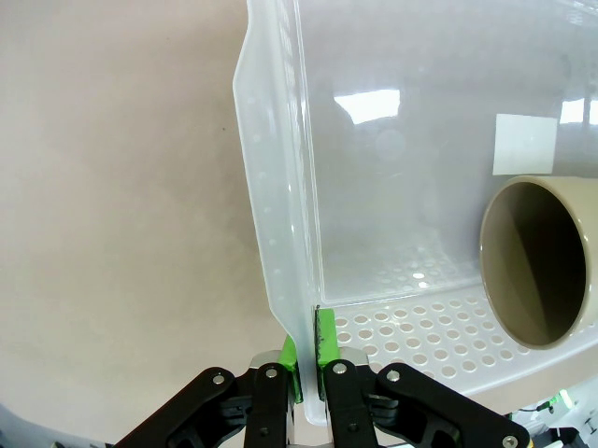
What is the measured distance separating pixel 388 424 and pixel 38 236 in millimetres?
224

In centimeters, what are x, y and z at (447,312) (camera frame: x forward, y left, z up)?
(18.7, -9.0, -5.1)

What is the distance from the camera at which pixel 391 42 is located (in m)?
0.138

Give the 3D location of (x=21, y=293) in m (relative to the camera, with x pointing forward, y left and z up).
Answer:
(0.197, 0.218, -0.051)

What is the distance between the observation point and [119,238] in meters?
0.180

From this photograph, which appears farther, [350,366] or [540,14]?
[540,14]

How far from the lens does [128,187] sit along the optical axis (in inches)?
6.55

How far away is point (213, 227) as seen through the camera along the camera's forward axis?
0.587ft

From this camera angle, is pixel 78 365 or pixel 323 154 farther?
pixel 78 365

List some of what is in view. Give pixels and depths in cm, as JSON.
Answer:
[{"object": "tan cup", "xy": [537, 262], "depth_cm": 17.6}]

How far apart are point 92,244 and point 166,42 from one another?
126 mm

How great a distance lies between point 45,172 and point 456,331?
0.259m

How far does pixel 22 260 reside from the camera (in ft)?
0.604

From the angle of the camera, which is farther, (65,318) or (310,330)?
(65,318)

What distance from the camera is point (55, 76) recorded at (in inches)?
5.33

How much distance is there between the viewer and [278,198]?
0.307ft

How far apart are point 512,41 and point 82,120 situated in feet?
0.769

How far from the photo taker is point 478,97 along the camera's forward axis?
0.490ft
